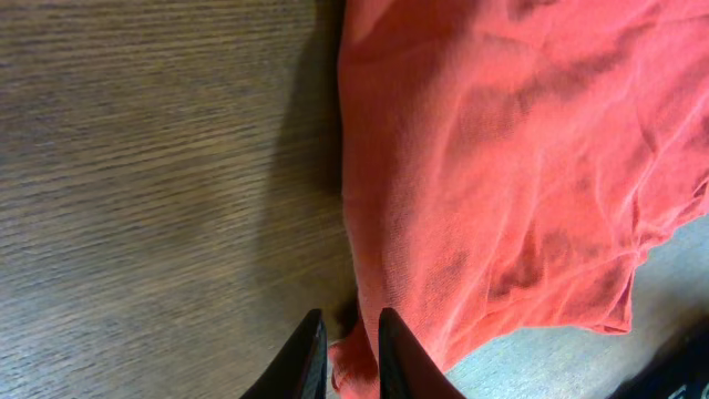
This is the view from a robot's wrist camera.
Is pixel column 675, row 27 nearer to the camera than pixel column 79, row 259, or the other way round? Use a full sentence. Depth-wise, of pixel column 79, row 259 and pixel column 675, row 27, the nearer is pixel column 79, row 259.
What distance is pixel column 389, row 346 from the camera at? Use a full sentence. The depth at pixel column 389, row 346 is 73 mm.
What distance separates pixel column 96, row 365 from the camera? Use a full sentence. The camera sees pixel column 96, row 365 at a depth of 109 mm.
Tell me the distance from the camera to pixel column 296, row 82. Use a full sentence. In camera coordinates, pixel column 296, row 82 has a depth of 114 mm.
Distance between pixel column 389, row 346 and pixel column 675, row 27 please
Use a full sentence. A straight line from pixel column 389, row 346 to pixel column 675, row 27 would be 234 mm long.
